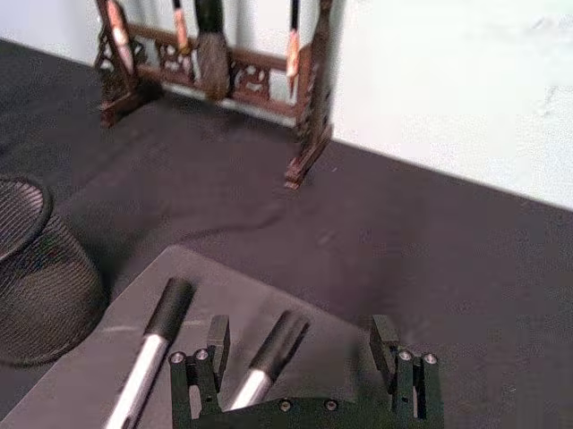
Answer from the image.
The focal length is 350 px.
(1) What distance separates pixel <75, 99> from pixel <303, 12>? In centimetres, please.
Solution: 33.0 cm
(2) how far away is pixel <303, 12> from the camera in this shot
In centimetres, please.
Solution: 33.3 cm
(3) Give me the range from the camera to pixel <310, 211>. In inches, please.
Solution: 12.9 in
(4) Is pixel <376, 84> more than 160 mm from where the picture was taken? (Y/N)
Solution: Y
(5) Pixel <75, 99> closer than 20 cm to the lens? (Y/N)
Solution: N
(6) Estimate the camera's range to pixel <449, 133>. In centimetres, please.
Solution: 33.9 cm
